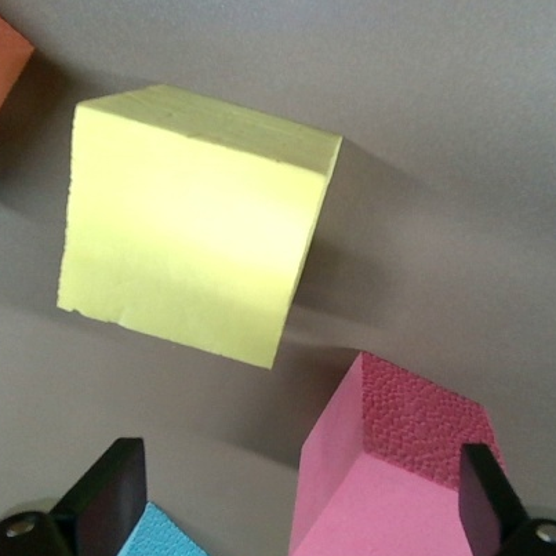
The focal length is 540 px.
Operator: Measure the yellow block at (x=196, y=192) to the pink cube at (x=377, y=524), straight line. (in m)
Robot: My estimate is 0.124 m.
